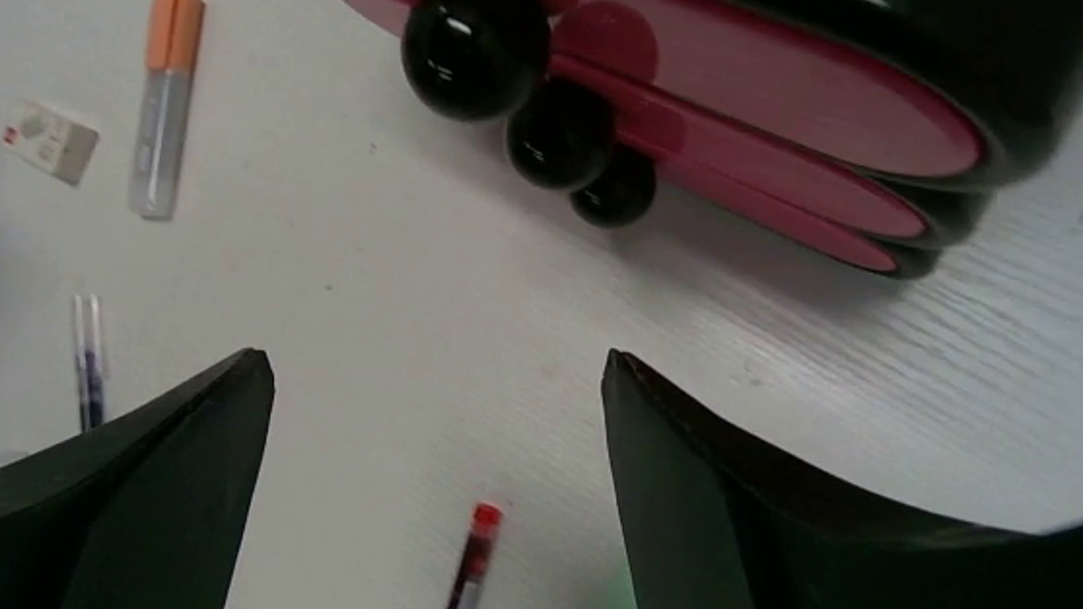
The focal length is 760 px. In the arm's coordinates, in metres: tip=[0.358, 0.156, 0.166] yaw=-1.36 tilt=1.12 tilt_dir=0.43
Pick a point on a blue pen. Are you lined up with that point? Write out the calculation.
Blue pen: at (86, 306)
Spot straight below the gripper: (616, 396)
Gap right in the image ≈ -0.283 m
Gap up in the image ≈ 0.049 m
Image right, in the arm's axes = (cos(yaw), sin(yaw)) = (cos(-1.36), sin(-1.36)) = (0.209, -0.978)
Image up, in the arm's axes = (-sin(yaw), cos(yaw)) = (0.978, 0.209)
Move = gap right × image right + gap up × image up = -0.283 × (0.209, -0.978) + 0.049 × (0.978, 0.209) = (-0.011, 0.287) m
Target = tip + move = (0.358, 0.156) + (-0.011, 0.287) = (0.347, 0.443) m
Length of the move = √((-0.011)² + 0.287²) = 0.287 m
Lined up (within 0.02 m)? 0.287 ≥ 0.02, so no
